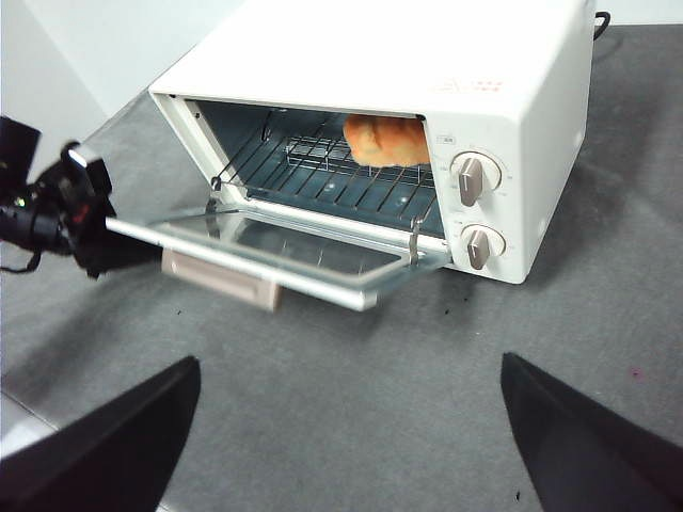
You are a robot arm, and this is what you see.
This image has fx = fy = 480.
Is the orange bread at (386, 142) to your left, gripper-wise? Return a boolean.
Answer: False
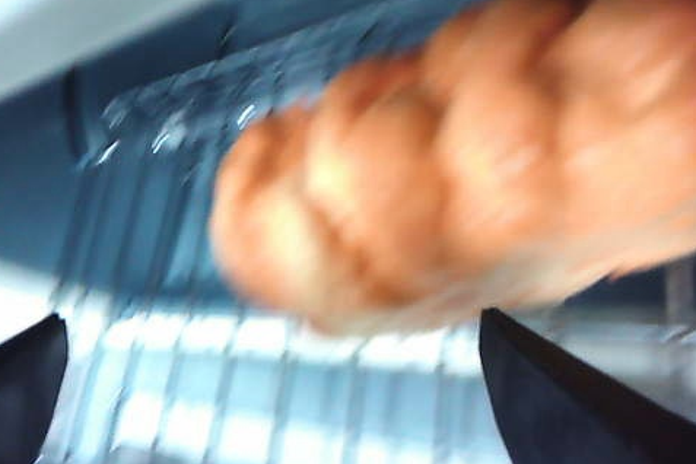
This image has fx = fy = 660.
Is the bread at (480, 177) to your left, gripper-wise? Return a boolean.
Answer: False
